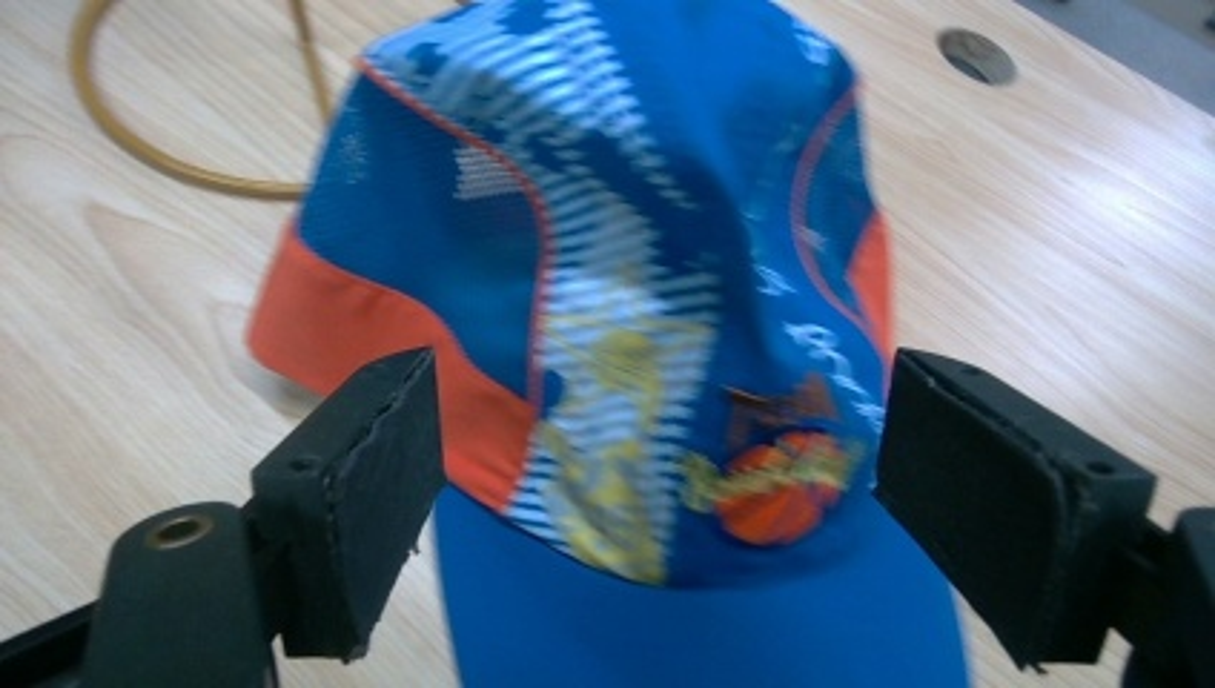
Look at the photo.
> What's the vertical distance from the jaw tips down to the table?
The tips are 84 mm up.
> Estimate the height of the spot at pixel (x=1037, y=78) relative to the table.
It's 0 mm up.
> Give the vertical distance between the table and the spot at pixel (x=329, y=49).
Its height is 0 mm.
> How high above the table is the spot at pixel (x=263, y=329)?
Its height is 26 mm.
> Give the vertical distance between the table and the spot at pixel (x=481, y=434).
It's 26 mm up.
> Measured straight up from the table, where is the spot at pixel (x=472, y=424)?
Its height is 26 mm.
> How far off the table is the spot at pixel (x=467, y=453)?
Its height is 20 mm.
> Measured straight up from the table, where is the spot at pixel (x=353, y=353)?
It's 23 mm up.
